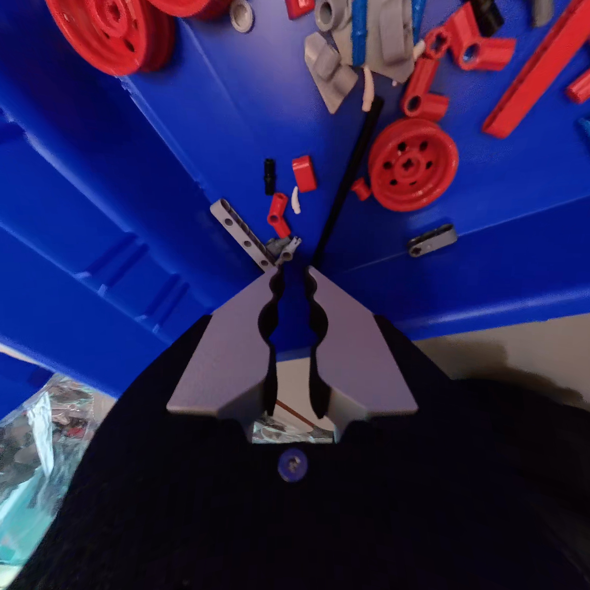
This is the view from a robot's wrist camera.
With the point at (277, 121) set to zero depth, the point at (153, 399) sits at -1.6 inches.
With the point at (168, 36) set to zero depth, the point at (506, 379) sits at 5.2 inches.
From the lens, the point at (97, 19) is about 3.2 inches away.
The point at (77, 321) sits 3.2 inches from the camera.
